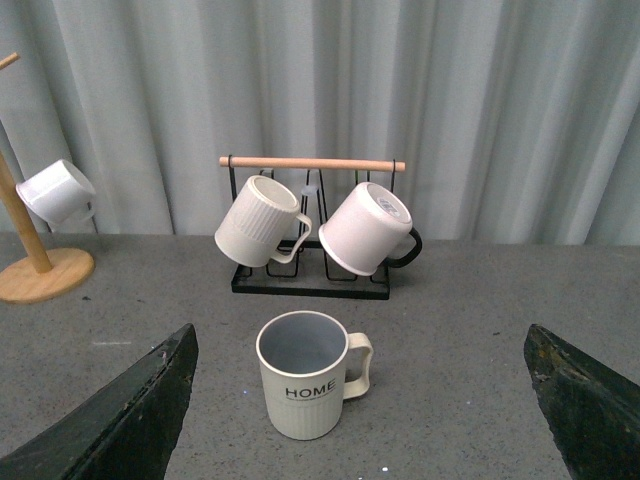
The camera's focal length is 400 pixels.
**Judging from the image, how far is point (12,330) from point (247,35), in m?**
It comes to 0.505 meters.

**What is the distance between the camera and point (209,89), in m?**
About 0.578 meters from the camera.

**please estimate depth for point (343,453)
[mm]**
I'd say 366 millimeters.

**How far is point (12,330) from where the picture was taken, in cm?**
Maybe 50.6 centimeters.

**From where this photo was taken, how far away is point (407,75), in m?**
0.591 meters, roughly.

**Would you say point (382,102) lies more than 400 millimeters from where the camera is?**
yes

